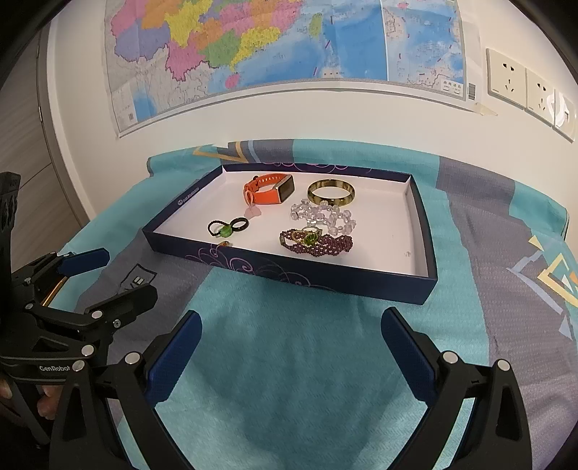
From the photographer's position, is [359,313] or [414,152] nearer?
[359,313]

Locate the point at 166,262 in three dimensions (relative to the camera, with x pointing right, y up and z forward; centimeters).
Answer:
(-13.8, -1.3, 21.9)

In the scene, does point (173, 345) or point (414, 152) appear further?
point (414, 152)

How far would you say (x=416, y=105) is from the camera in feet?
0.821

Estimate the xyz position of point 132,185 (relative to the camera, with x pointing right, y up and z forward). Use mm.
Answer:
(-580, 238, 635)

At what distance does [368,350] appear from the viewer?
131 mm

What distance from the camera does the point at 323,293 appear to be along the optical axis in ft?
0.562

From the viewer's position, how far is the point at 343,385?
11.6 centimetres

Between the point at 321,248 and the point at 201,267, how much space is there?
11.9cm

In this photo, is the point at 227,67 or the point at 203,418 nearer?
the point at 203,418

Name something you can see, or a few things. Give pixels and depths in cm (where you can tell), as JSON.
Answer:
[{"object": "orange watch", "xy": [269, 190]}, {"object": "clear bead bracelet", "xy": [325, 215]}, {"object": "shallow dark blue box", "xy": [325, 277], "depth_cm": 16.1}, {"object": "map", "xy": [289, 43]}, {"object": "amber bangle", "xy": [331, 192]}, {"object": "purple bead bracelet", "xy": [318, 242]}]

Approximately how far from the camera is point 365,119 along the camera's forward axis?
0.301 m

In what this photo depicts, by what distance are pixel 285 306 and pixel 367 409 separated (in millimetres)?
96

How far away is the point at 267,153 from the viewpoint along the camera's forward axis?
38.1 centimetres

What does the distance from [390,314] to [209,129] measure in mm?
482

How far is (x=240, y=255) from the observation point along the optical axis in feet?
0.584

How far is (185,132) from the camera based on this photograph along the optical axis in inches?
16.88

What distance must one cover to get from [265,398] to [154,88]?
64.0 centimetres
